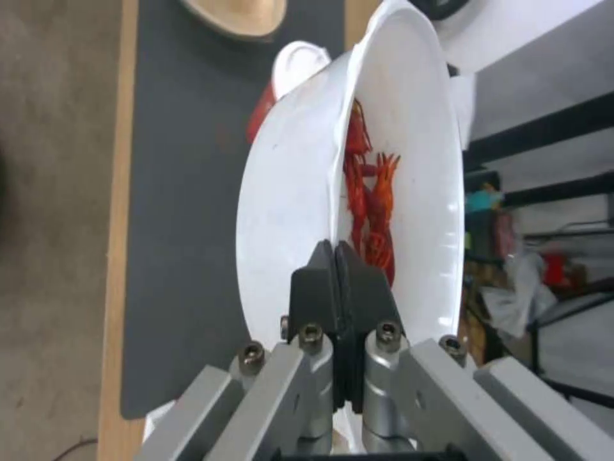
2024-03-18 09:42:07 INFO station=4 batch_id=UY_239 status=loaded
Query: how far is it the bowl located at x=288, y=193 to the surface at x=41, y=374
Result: The straight-line distance between the bowl located at x=288, y=193 and the surface at x=41, y=374 is 129.2 cm.
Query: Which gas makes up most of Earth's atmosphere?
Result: Nitrogen
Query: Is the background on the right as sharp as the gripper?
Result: No, the background on the right looks softer and blurrier than the gripper.
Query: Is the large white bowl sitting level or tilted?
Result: Tilted on its side
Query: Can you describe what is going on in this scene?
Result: A gripper is at the rim of a white bowl with red items inside that look like crayfish. Below is a table with a dark surface and wooden edges, with a tan bowl and a red container with a white top also in view. Assorted clutter and dark bars are visible off to the right.
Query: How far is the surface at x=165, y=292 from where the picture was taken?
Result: Looking through the camera, the surface at x=165, y=292 is about 48.9 cm away.
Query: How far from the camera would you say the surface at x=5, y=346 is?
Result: In camera coordinates, the surface at x=5, y=346 has a depth of 99.3 cm.
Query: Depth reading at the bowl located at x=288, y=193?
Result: The depth of the bowl located at x=288, y=193 is 16.9 cm.
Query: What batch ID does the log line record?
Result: UY_239
